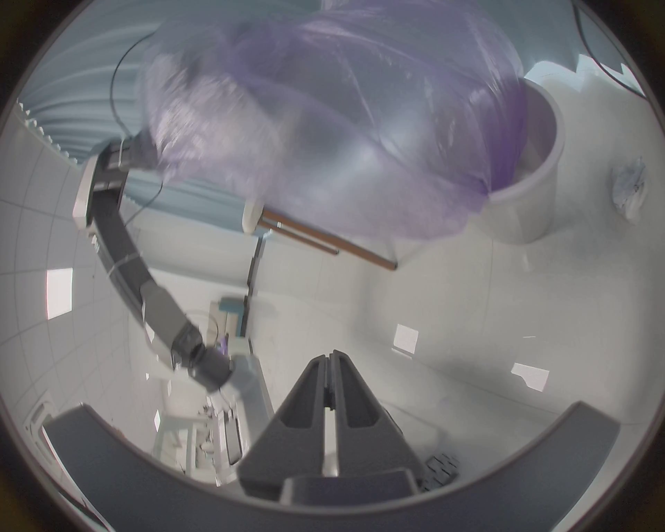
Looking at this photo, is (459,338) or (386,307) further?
(386,307)

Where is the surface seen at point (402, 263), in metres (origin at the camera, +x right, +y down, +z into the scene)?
(0.223, -0.013, 0.528)

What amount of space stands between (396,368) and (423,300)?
0.204 metres

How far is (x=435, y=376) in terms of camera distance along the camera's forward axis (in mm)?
347

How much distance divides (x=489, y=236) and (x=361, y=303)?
18.14 inches

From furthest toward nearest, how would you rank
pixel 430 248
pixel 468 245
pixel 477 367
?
pixel 430 248
pixel 468 245
pixel 477 367

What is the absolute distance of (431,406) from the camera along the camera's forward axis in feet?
1.075

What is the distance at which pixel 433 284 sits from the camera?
426 mm

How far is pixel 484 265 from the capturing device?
1.040 feet

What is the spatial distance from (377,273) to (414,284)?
0.161 meters

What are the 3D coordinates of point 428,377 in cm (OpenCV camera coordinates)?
(23.9, 26.7, 36.2)

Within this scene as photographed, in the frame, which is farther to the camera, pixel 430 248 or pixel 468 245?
pixel 430 248

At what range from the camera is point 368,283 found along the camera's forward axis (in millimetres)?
646

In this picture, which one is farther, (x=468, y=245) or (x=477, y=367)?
(x=468, y=245)

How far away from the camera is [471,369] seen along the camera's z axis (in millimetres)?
284

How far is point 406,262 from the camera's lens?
520 millimetres

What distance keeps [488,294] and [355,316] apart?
458mm

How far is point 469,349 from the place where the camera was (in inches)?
11.91

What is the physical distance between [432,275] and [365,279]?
0.898 feet

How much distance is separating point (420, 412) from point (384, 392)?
0.437 ft

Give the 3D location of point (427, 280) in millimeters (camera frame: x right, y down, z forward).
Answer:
(259, 34, 444)

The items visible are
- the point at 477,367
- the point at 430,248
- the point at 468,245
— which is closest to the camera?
the point at 477,367

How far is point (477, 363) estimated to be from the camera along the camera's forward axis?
27.9 cm
